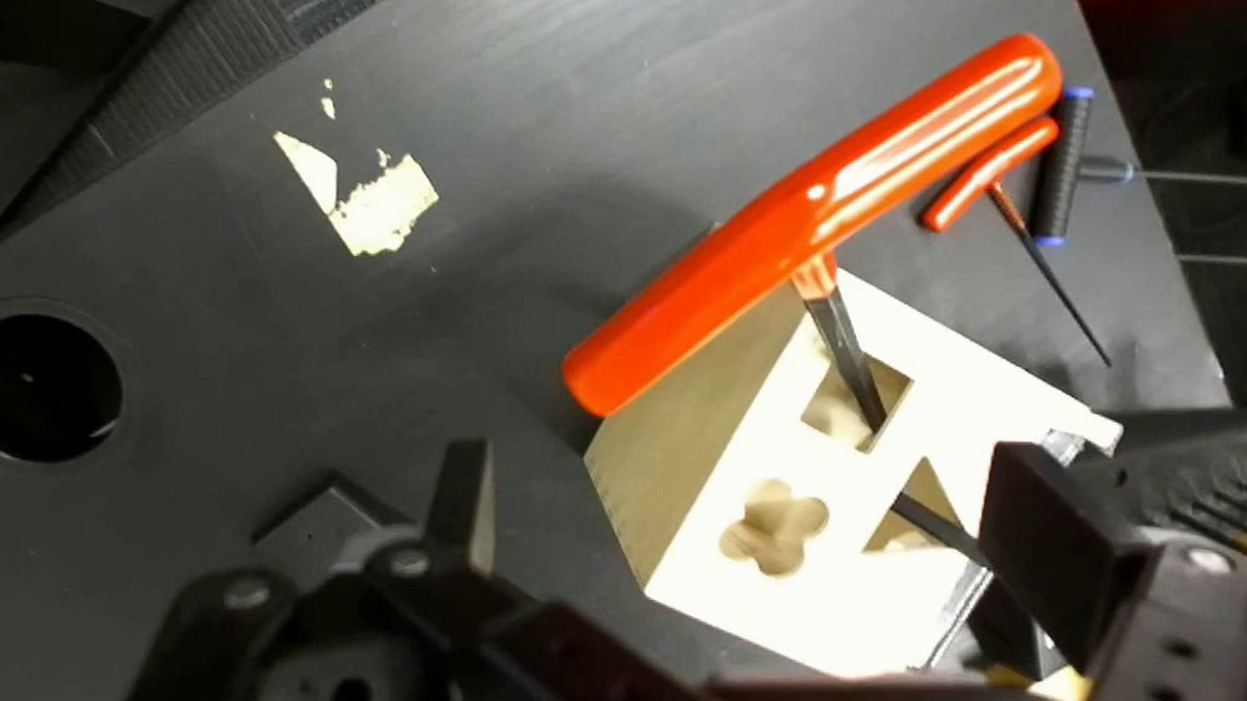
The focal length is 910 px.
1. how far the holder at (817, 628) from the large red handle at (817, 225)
21.6 centimetres
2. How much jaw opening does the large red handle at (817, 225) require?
1.9 centimetres
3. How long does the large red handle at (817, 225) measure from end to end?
12.9 centimetres
